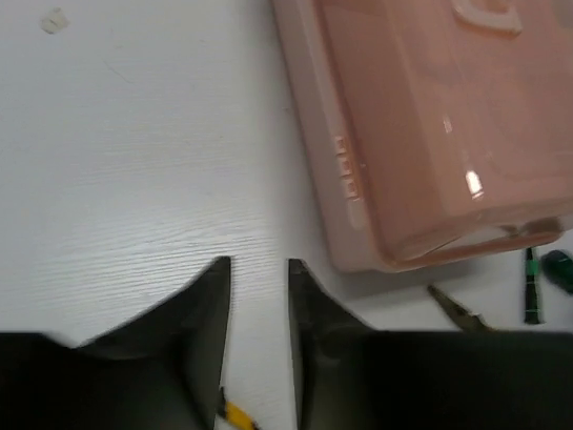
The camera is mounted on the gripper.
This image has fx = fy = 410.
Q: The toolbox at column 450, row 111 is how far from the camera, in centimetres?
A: 27.5
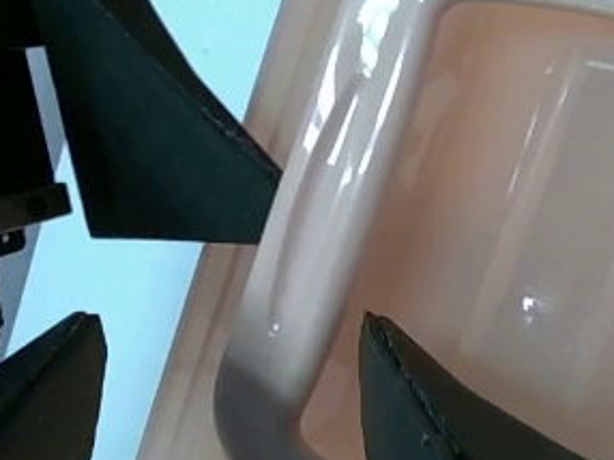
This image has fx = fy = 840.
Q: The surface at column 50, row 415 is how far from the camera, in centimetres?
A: 11.0
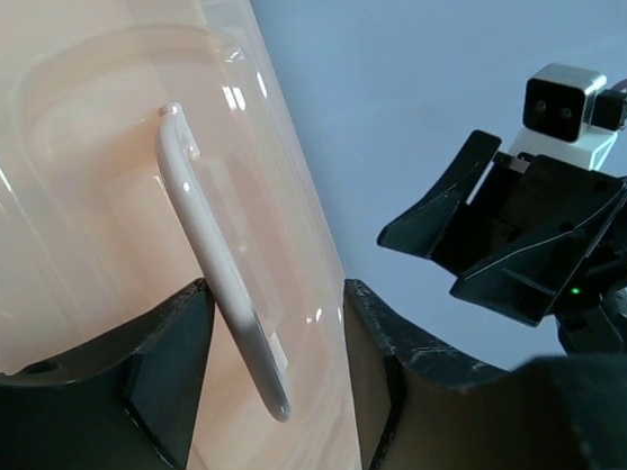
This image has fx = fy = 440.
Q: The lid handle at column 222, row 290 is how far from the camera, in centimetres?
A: 13.7
